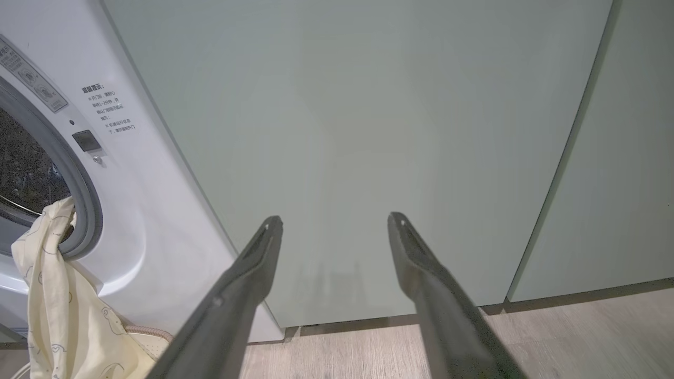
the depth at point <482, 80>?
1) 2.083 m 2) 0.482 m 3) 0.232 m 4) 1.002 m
3) 0.232 m
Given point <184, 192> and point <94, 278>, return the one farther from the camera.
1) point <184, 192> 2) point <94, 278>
2) point <94, 278>
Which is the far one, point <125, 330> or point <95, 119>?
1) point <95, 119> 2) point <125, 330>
2) point <125, 330>
